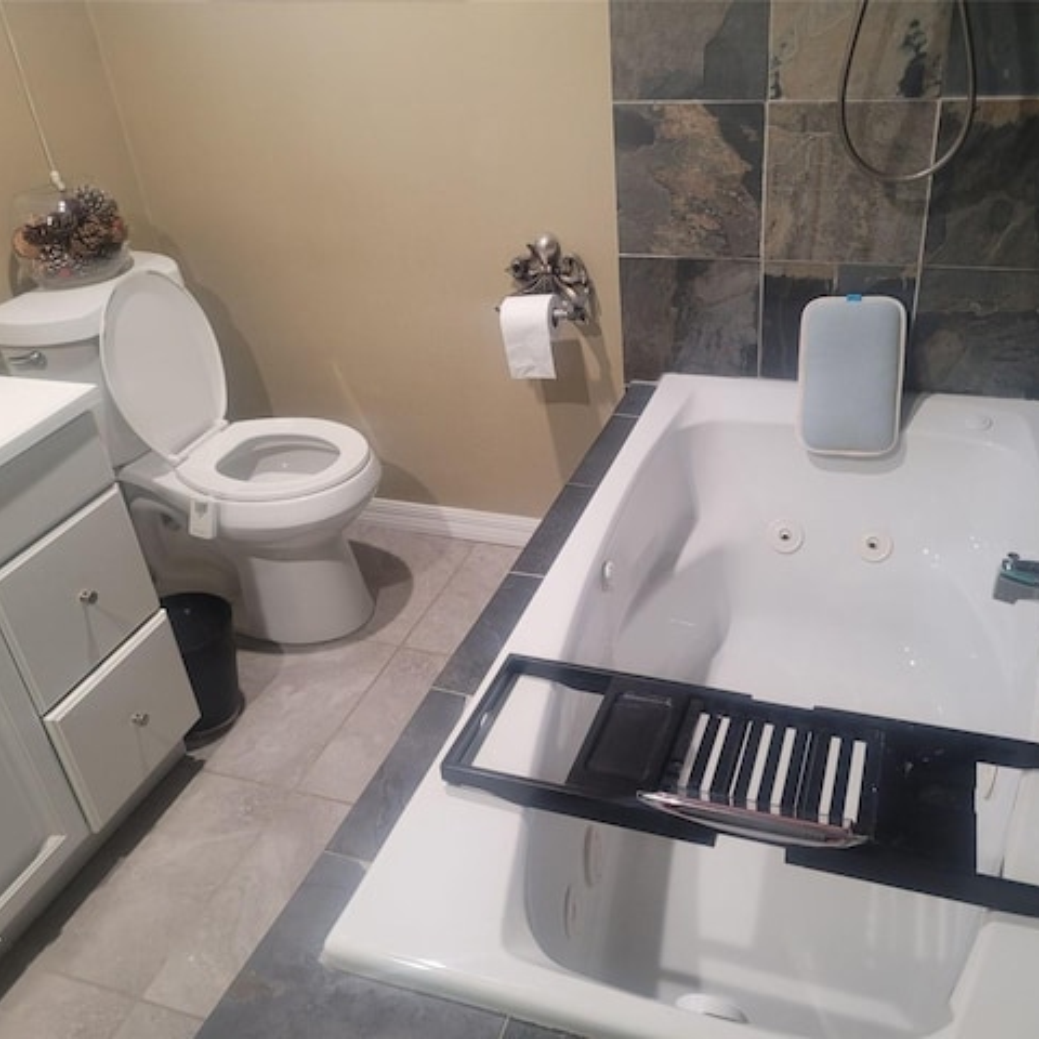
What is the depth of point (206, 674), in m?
2.04
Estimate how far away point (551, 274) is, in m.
2.11
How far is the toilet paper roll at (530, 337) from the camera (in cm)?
204.3
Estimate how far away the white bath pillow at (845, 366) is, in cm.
185.9
